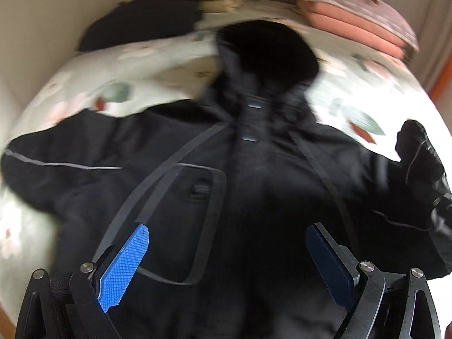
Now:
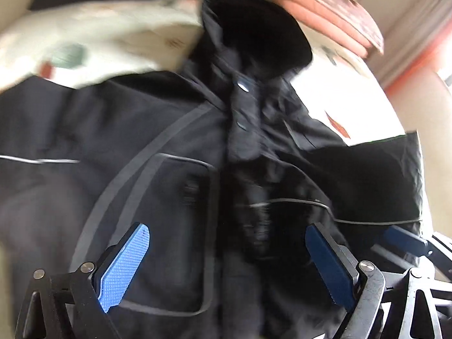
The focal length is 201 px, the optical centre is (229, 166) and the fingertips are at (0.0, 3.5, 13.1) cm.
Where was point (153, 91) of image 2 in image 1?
[177, 116]
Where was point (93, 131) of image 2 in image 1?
[132, 147]
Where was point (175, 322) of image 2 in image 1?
[168, 290]
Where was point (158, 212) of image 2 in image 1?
[172, 205]
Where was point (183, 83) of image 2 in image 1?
[201, 108]
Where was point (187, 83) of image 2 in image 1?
[204, 108]
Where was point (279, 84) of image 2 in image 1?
[285, 99]
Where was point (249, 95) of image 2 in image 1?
[259, 111]
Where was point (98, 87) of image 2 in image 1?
[137, 116]
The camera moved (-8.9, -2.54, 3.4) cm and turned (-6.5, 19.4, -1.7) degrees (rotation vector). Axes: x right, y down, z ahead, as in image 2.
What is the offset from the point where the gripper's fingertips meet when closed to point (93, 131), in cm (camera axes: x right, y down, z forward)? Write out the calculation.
In image 1: (132, 147)
Lens distortion: too large to triangulate
Depth ≈ 19.2 cm
Right of the camera ≈ -15.8 cm
Down from the camera ≈ -4.1 cm
Offset = (right, down, depth) - fingertips = (-15.8, -4.1, 19.2) - (0.0, 3.5, 13.1) = (-15.8, -7.6, 6.1) cm
Between the fingers? no
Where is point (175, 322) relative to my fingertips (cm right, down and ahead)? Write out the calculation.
In image 1: (168, 290)
Lens distortion: large, but it mostly cancels out here
Without the rotation = (168, 290) rotated by (6.5, -19.4, 1.7) degrees = (85, 276)
Shift in x = 85 - 175 = -90 px
Pixels from centre = 85 - 229 = -144 px
Depth = (focal length · move right - pixels from centre · move ahead) / shift = (201 · (-8.9) - (-144) · 3.4) / (-90) = (-1788.9 - (-489.6)) / (-90) = -1299.3 / (-90) = 14.4 cm
Right of the camera ≈ -5.2 cm
Down from the camera ≈ 14.9 cm
Offset = (right, down, depth) - fingertips = (-5.2, 14.9, 14.4) - (0.0, 3.5, 13.1) = (-5.2, 11.4, 1.3) cm
Between the fingers? no
